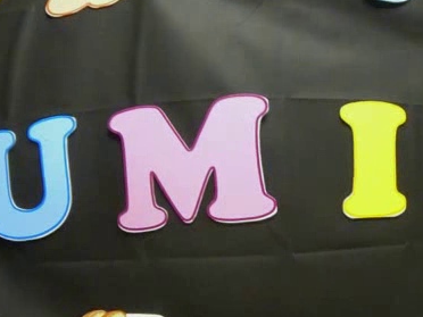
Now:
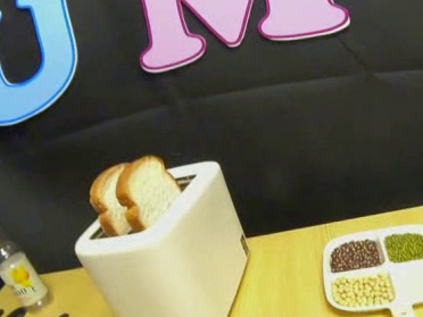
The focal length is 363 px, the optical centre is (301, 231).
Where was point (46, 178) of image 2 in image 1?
[35, 290]
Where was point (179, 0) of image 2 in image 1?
[151, 174]
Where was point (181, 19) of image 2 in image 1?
[151, 191]
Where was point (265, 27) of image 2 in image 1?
[212, 210]
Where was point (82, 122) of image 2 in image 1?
[70, 256]
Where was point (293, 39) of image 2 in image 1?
[232, 222]
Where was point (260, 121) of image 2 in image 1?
[201, 281]
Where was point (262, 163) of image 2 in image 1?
[197, 311]
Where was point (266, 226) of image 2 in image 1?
out of view
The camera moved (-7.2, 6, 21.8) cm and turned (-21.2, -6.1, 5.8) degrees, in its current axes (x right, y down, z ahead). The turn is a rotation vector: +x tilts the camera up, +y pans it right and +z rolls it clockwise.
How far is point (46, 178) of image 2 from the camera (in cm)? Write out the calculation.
In image 1: (35, 290)
Lens distortion: too large to triangulate
Depth by eye ≈ 54.8 cm
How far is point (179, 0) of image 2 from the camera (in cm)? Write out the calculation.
In image 1: (151, 174)
Lens distortion: too large to triangulate
Depth by eye ≈ 44.7 cm
